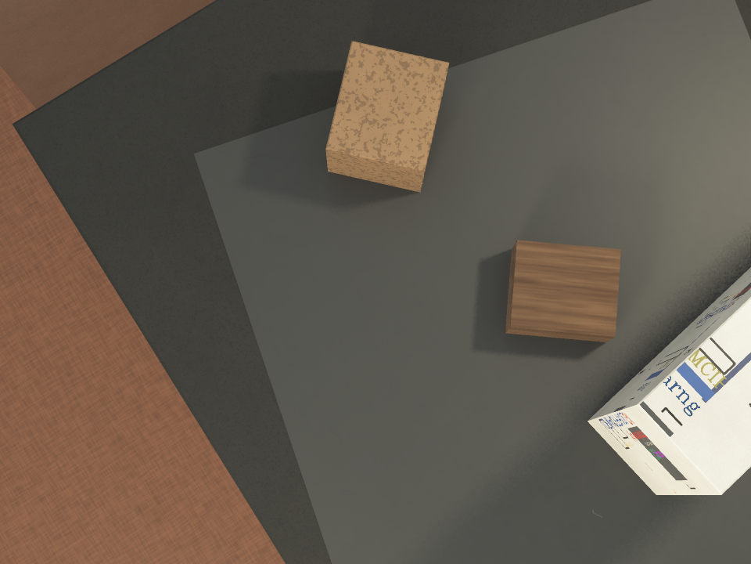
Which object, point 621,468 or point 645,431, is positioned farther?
point 621,468

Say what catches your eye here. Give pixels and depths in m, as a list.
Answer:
- box [386, 116]: 0.848 m

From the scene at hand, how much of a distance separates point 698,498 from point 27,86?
0.849m

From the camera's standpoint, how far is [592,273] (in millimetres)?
865

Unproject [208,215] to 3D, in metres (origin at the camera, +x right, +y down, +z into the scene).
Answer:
(-0.103, -0.041, 0.900)

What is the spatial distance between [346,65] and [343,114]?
1.17 inches

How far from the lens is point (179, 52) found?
0.915 meters

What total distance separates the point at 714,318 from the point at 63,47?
2.703 feet

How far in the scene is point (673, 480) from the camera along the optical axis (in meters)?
0.794

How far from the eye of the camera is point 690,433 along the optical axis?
722mm

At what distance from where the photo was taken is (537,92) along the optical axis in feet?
2.995

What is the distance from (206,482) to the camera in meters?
1.790

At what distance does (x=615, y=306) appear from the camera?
863mm

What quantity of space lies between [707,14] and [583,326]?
22.3 cm

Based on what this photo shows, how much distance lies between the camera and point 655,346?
0.890m

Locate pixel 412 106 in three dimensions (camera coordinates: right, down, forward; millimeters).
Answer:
(22, -102, 849)

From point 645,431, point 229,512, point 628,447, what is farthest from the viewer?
point 229,512
